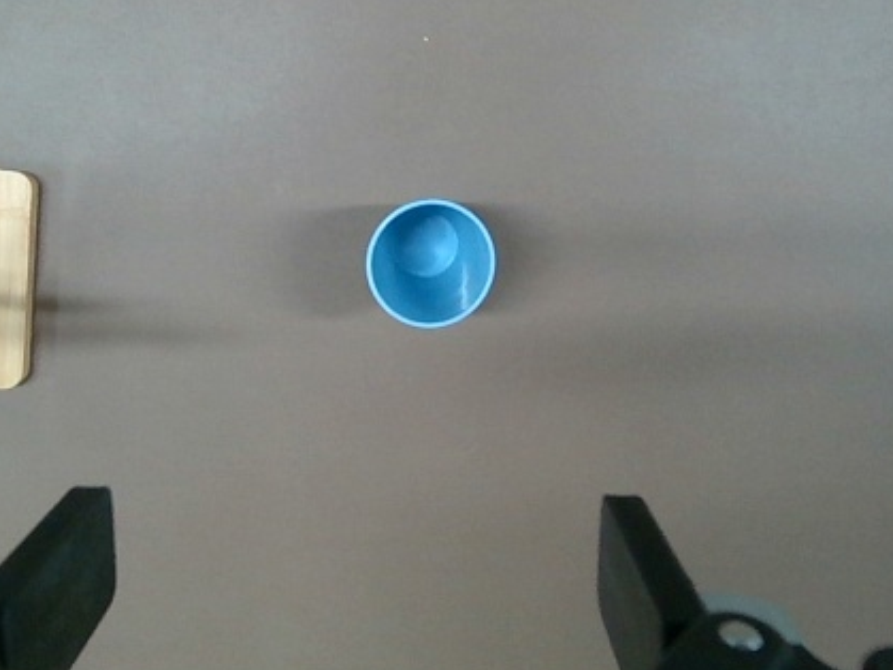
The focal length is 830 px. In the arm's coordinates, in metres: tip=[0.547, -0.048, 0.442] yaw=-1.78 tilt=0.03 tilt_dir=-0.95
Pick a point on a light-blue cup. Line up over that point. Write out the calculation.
Light-blue cup: pixel (429, 257)
Spot straight below the gripper: (380, 294)
Error right in the picture ≈ 0.034 m
Error up in the picture ≈ 0.013 m
Picture right, in the arm's axes = (cos(yaw), sin(yaw)) = (cos(-1.78), sin(-1.78)) = (-0.208, -0.978)
Picture up, in the arm's axes = (-sin(yaw), cos(yaw)) = (0.978, -0.208)
Move = error right × picture right + error up × picture up = 0.034 × (-0.208, -0.978) + 0.013 × (0.978, -0.208) = (0.006, -0.036) m
Target = tip + move = (0.547, -0.048) + (0.006, -0.036) = (0.553, -0.084) m
Length of the move = √(0.006² + (-0.036)²) = 0.036 m
Lined up already (within 0.02 m)? 0.036 ≥ 0.02, so no
